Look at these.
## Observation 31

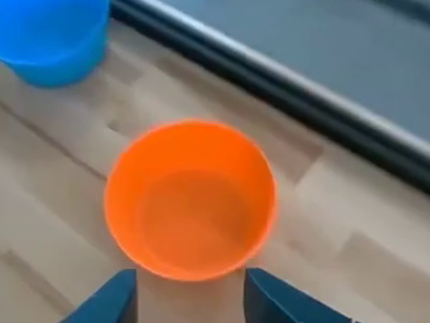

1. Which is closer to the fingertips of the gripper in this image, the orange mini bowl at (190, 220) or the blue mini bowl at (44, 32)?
The orange mini bowl
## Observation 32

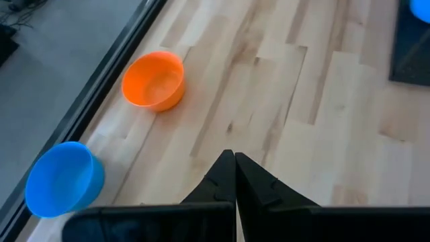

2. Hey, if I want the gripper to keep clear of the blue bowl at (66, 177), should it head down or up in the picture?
Up
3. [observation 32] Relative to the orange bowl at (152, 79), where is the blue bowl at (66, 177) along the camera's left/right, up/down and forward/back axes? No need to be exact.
5 inches left, then 7 inches down, then 2 inches back
